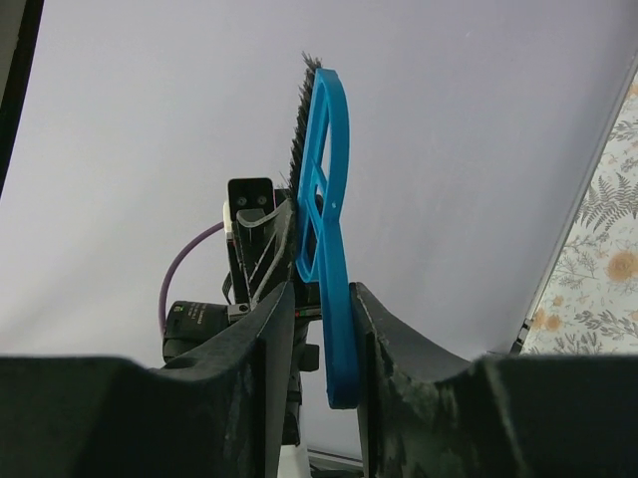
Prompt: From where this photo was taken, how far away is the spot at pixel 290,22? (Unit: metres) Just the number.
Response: 0.630

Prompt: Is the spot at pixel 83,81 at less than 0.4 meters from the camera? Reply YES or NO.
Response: NO.

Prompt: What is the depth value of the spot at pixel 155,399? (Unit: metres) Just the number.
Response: 0.040

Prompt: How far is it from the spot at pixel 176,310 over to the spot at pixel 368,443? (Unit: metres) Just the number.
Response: 0.271

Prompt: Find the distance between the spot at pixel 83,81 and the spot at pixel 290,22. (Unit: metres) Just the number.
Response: 0.344

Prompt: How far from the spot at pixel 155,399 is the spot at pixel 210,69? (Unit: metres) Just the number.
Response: 0.682

